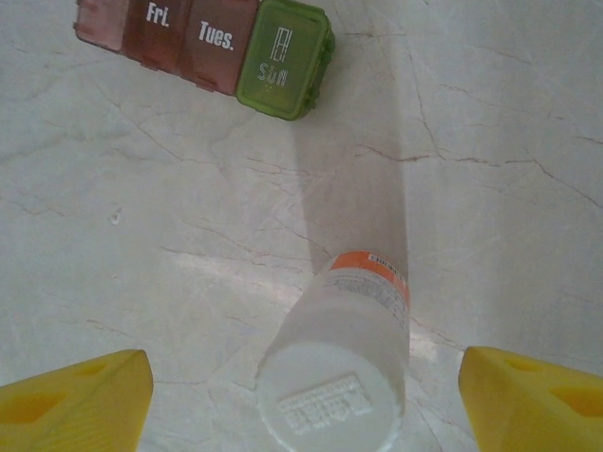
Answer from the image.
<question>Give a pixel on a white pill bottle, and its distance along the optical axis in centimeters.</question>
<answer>(342, 346), 10 cm</answer>
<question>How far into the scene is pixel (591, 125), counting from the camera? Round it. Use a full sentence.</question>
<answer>The estimated depth of pixel (591, 125) from the camera is 14 cm.</answer>
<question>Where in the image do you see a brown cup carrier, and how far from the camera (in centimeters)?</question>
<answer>This photo doesn't show any brown cup carrier.</answer>
